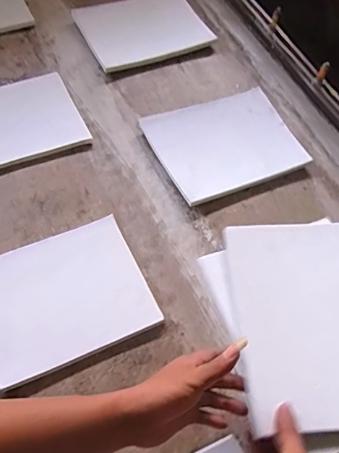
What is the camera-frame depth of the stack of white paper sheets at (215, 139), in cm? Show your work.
Edges: (139, 119), (312, 159)
True span parallel to the image plane ≈ 34.2 cm
Apparent span = sqrt((312 - 139)^2 + (159 - 119)^2) = 178 px
Focal length ≈ 440 px
Distance = focal length * true span / apparent span = 440 * 34.2 / 178 = 84.5 cm
